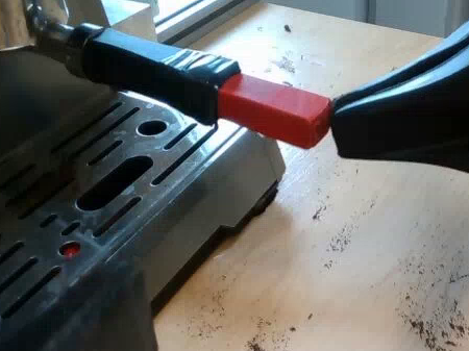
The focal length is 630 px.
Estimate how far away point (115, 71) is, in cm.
29.3
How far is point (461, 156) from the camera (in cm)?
25.2
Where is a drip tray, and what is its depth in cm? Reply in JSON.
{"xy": [138, 182], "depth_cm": 37.3}
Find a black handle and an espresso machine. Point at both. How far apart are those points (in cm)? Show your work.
Black handle: pixel (182, 78), depth ≈ 27.6 cm
Espresso machine: pixel (113, 185), depth ≈ 37.9 cm
Gap in the image plane ≈ 8.2 cm
Depth gap = 37.9 − 27.6 = 10.3 cm
Total distance = √(gap in the image plane² + depth gap²) = √(8.2² + 10.3²) = 13.2 cm
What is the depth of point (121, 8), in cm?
52.7
